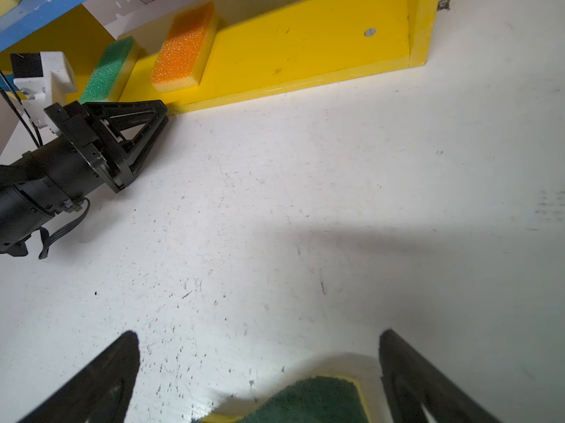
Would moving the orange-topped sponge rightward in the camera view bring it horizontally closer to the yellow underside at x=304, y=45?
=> yes
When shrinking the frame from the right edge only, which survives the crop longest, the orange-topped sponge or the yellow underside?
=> the orange-topped sponge
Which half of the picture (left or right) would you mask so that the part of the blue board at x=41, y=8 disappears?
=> left
